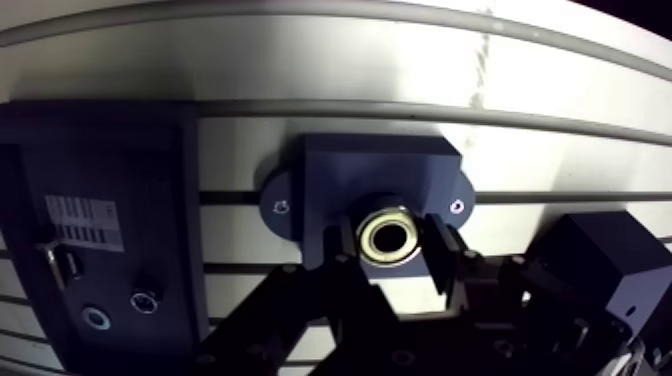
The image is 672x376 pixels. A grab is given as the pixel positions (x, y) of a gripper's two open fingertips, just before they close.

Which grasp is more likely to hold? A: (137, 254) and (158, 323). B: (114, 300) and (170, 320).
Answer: A

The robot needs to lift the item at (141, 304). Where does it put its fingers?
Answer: [[119, 280], [178, 304]]

